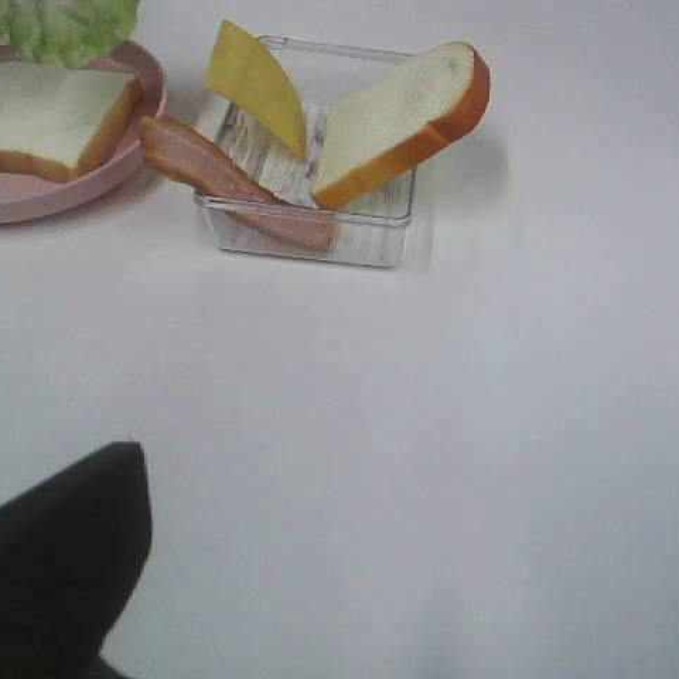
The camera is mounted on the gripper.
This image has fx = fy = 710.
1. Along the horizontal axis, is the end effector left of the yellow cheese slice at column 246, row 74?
nope
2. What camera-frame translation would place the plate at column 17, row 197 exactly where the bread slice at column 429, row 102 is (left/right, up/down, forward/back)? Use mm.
266 right / 57 up / 17 back
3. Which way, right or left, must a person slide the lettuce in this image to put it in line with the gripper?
right
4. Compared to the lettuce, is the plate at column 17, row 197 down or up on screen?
down
